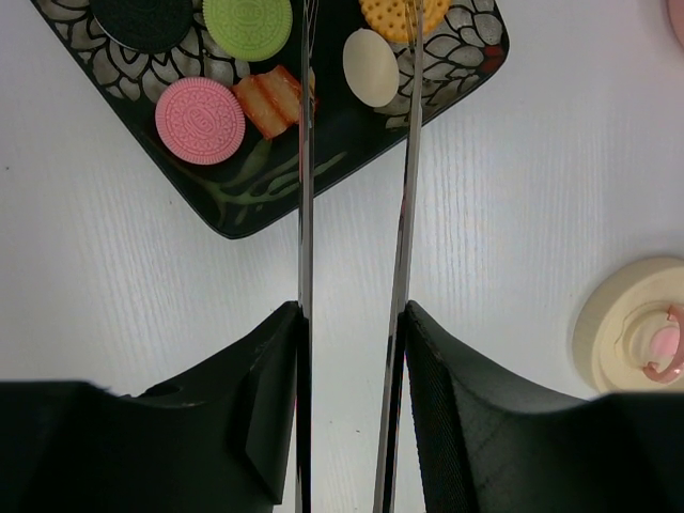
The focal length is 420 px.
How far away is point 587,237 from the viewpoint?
0.286 m

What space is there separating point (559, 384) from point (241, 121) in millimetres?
293

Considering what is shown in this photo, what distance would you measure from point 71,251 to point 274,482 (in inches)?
8.27

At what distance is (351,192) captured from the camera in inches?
10.08

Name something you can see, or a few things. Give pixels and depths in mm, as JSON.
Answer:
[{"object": "dark floral plate", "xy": [239, 198], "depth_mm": 227}, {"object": "food", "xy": [199, 120], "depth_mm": 213}]

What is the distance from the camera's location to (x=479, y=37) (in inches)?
8.62

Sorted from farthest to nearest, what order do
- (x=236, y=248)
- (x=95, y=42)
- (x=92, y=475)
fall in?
(x=236, y=248) → (x=95, y=42) → (x=92, y=475)

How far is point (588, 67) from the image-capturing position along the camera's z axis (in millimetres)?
255

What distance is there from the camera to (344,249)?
0.265 m

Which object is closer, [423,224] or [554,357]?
[423,224]

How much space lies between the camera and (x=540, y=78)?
0.253m

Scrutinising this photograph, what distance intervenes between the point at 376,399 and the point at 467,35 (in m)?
0.237

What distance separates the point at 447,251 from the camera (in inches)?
10.82

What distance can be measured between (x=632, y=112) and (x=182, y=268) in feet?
0.991

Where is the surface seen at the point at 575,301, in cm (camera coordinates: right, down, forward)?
(16.4, 3.2, 29.9)

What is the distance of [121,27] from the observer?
195 millimetres

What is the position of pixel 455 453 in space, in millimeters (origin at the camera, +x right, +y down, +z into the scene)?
(20, 36, 76)

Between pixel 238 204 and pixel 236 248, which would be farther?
pixel 236 248
